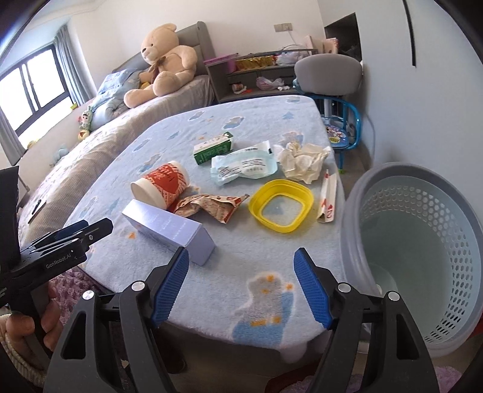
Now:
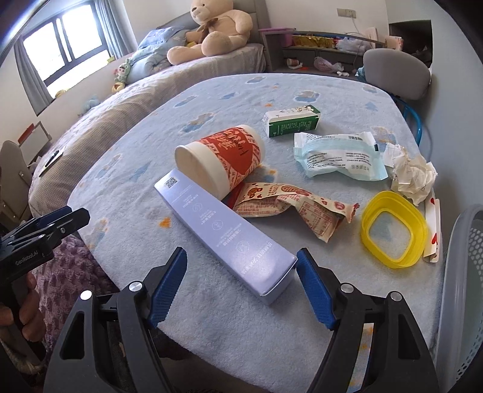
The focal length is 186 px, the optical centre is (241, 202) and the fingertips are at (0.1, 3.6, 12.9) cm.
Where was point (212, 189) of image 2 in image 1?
[158, 206]
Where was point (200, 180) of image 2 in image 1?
[150, 203]
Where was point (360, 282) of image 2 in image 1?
[254, 246]
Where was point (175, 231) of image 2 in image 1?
[138, 239]
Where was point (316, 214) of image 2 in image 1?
[214, 206]
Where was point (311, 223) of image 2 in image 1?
[212, 213]
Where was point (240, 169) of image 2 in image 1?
[171, 190]
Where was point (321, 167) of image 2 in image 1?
[227, 177]
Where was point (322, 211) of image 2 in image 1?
[218, 203]
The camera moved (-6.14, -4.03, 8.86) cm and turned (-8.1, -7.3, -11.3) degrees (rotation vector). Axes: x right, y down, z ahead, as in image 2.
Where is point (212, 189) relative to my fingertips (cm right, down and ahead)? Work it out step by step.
In image 1: (158, 206)
Lens distortion: too large to triangulate
Depth ≈ 16.4 cm
Right of the camera ≈ -2.7 cm
Down from the camera ≈ -1.2 cm
Offset = (right, down, depth) - fingertips = (-2.7, -1.2, 16.4) - (0.1, 3.6, 12.9) = (-2.8, -4.8, 3.5) cm
Would the fingertips close on that exact spot? no
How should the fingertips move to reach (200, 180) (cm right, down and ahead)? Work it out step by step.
In image 1: (150, 203)
Lens distortion: too large to triangulate
Depth ≈ 16.8 cm
Right of the camera = (x - centre x) · depth / focal length = (200 - 241) · 16.8 / 186 = -3.7 cm
Down from the camera = (y - centre y) · depth / focal length = (180 - 202) · 16.8 / 186 = -2.0 cm
Offset = (right, down, depth) - fingertips = (-3.7, -2.0, 16.8) - (0.1, 3.6, 12.9) = (-3.8, -5.6, 3.9) cm
Would the fingertips close on that exact spot? no
